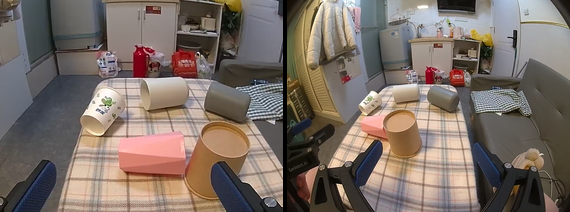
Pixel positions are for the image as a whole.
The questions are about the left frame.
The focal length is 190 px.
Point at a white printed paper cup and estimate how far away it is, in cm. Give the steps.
Position in the image: (103, 110)
Edge pixels: (91, 134), (115, 89)
Size in pixels = sqrt((115 - 91)^2 + (134 - 89)^2) = 51 px
Actual size: about 10.3 cm
Depth = focal length * actual size / size in pixels = 190 * 10.3 / 51 = 38.4 cm
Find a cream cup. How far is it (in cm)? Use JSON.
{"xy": [164, 93], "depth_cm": 41.5}
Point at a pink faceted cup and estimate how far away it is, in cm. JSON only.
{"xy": [152, 153], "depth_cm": 26.2}
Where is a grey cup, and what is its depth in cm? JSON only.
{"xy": [228, 100], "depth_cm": 38.8}
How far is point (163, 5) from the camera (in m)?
1.644
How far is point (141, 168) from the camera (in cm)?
26.9
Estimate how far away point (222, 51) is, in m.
2.034
